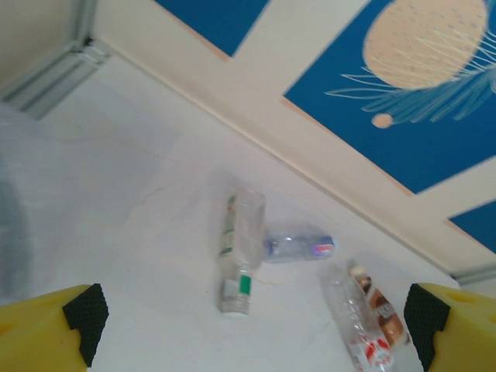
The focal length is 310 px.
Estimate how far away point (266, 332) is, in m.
0.486
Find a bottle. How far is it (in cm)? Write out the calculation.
Pixel: (242, 248)
Endpoints: (232, 314), (251, 189)
Apparent size = √((251 − 232)² + (314 − 189)²) = 126 px
Real size ≈ 20.2 cm
Distance = focal length × real size ÷ apparent size = 310 × 20.2 ÷ 126 = 49.7 cm
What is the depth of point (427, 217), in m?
0.786
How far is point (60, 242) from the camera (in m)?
0.390
